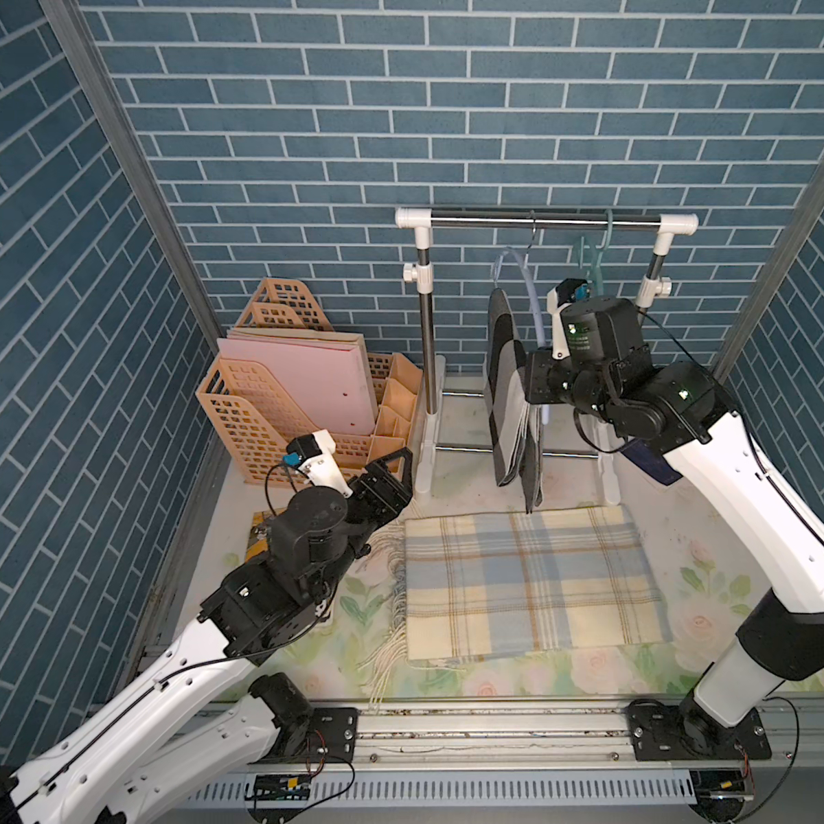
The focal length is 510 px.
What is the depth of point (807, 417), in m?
0.954
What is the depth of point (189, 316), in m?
1.078
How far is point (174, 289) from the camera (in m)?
1.023
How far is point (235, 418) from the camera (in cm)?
87.0
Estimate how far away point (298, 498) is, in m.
0.495
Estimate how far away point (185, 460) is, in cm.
106.1
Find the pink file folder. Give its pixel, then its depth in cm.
(329, 387), 92.3 cm
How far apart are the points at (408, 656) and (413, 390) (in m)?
0.549
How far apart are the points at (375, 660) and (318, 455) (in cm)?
41.6
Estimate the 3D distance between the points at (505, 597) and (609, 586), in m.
0.187
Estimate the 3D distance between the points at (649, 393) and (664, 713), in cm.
58.6
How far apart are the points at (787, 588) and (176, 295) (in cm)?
111.5
